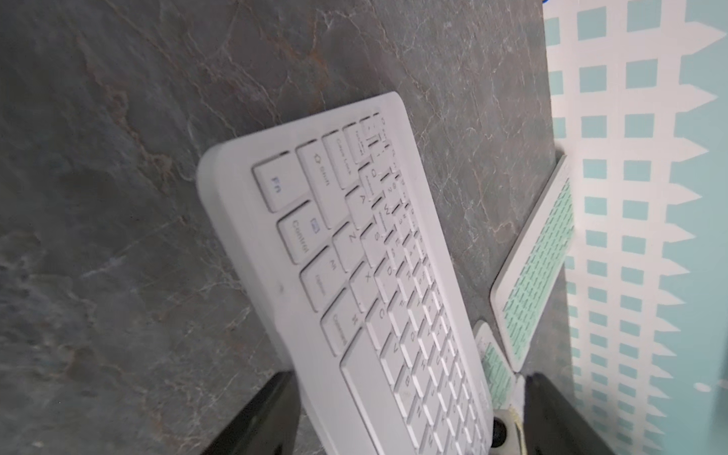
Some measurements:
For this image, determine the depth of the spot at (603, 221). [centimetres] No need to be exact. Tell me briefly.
Relative to the camera, the spot at (603, 221) sits at a depth of 47 centimetres.
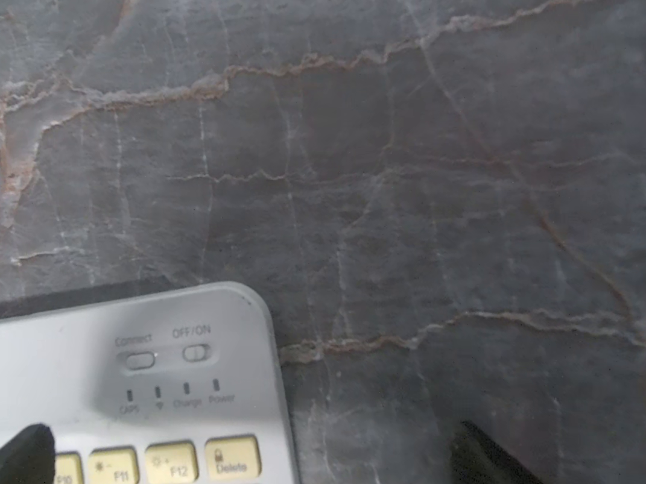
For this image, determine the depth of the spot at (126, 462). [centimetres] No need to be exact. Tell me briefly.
Relative to the camera, the spot at (126, 462) sits at a depth of 10 centimetres.
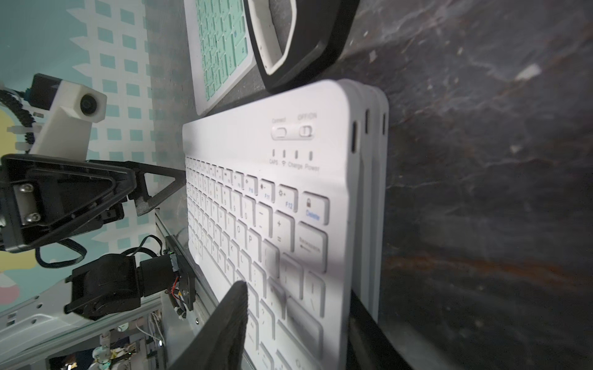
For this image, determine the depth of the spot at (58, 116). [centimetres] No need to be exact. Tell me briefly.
Relative to the camera, the spot at (58, 116) sits at a depth of 20 centimetres.
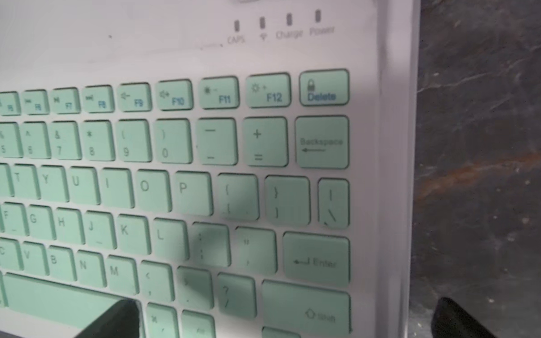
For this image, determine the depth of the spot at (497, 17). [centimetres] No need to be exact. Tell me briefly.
Relative to the camera, the spot at (497, 17) sits at a depth of 9 centimetres.
